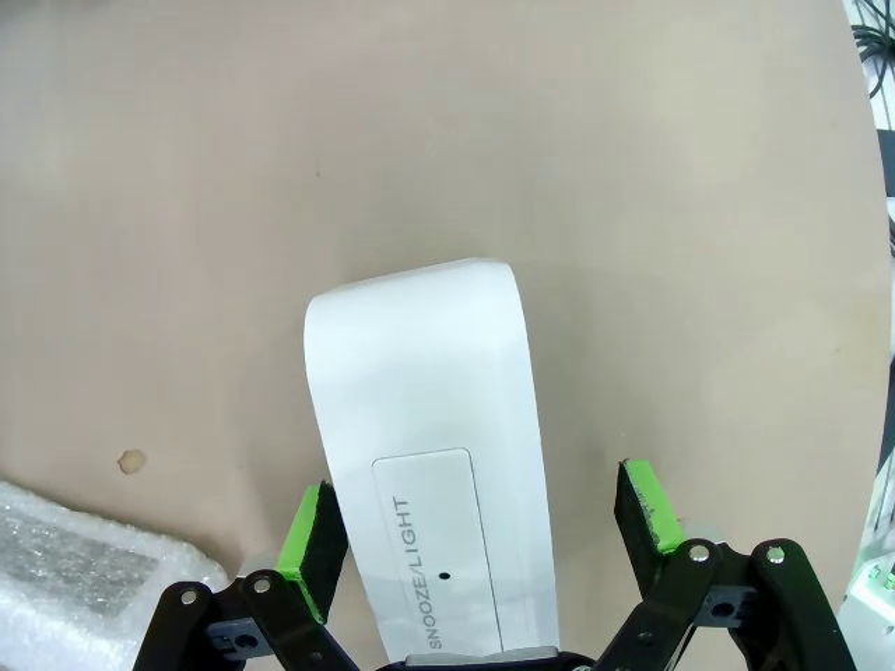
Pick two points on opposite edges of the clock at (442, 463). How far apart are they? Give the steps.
True size: about 4.7 cm
Edge pixels: (332, 478), (541, 450)
Size in the image = sqrt((541 - 332)^2 + (478 - 450)^2) = 211 px
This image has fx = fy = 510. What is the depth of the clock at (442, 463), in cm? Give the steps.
Depth = focal length * true size / size in the image = 510 * 4.7 / 211 = 11.4 cm
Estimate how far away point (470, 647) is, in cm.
11.7
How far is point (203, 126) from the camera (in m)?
0.155
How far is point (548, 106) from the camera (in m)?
0.160
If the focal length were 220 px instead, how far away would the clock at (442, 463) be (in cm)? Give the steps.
Depth = focal length * true size / size in the image = 220 * 4.7 / 211 = 4.9 cm
